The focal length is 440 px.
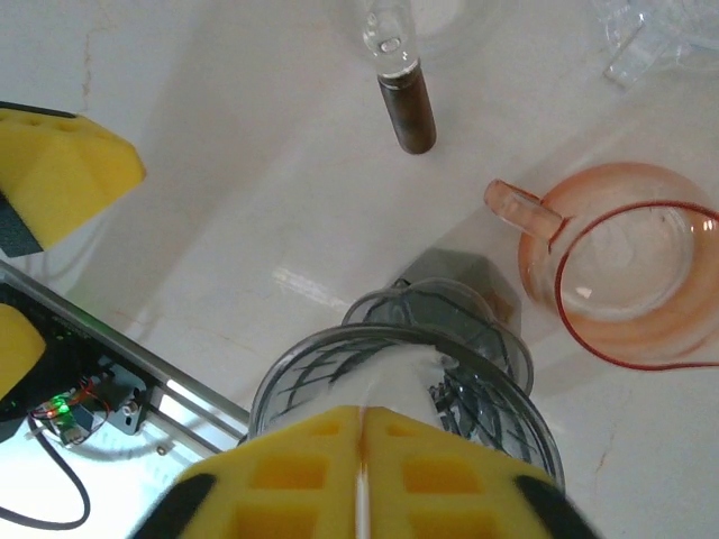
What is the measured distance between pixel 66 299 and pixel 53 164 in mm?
303

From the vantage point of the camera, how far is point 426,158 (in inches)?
11.18

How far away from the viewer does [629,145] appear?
0.247 metres

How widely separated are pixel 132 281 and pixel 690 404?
423 mm

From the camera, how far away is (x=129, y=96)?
0.344 meters

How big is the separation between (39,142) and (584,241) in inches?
10.87

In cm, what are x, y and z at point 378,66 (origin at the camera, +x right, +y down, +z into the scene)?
(0.9, -8.8, 19.1)

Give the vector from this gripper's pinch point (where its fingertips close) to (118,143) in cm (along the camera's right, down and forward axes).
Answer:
(-9.3, -8.2, 7.4)

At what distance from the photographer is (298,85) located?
0.983 ft

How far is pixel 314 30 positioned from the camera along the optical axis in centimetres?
28.8

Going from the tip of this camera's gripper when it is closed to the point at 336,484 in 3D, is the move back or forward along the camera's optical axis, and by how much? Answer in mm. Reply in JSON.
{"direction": "back", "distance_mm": 33}

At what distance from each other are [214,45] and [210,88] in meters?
0.029

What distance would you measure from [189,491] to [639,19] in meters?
0.295

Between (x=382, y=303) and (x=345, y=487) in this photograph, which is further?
(x=382, y=303)

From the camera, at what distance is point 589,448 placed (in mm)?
291

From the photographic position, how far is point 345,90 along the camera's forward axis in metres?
0.291

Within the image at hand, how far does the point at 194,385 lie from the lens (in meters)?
0.389

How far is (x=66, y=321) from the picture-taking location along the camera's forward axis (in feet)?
1.363

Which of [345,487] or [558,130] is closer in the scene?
[345,487]

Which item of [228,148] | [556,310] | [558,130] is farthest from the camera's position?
[228,148]

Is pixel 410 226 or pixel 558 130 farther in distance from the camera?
pixel 410 226

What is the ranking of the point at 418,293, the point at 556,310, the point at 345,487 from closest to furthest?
1. the point at 345,487
2. the point at 418,293
3. the point at 556,310

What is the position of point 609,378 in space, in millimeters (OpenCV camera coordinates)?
(160, 69, 278)

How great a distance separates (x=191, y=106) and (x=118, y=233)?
0.432 ft

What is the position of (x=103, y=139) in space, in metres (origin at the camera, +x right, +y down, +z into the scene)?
(-0.096, -0.049, 0.167)

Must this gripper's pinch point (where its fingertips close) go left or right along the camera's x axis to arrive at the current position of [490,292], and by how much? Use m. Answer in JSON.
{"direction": "right", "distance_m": 0.086}

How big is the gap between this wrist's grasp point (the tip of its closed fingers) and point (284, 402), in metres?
0.064
